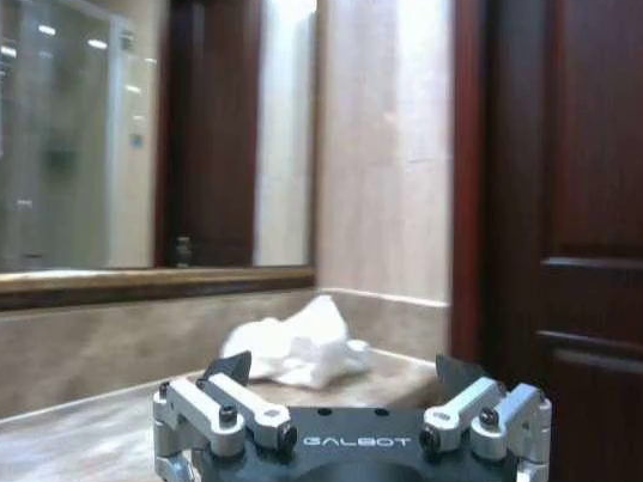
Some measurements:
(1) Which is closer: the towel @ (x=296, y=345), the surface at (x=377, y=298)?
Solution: Should be the towel @ (x=296, y=345).
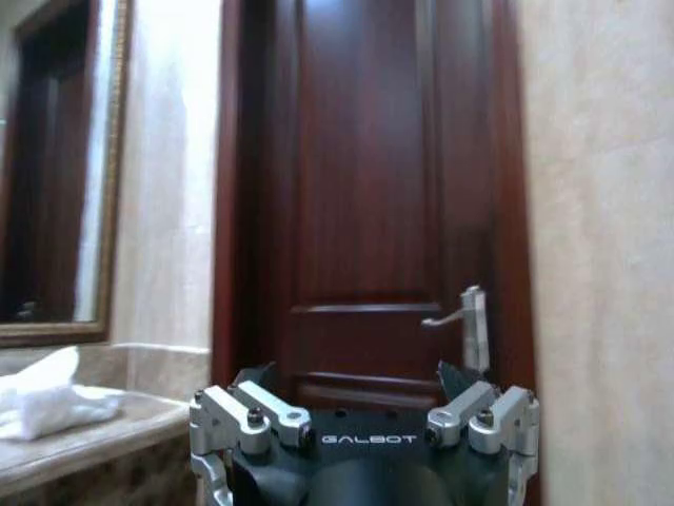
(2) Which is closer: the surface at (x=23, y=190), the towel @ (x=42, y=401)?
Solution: Should be the towel @ (x=42, y=401).
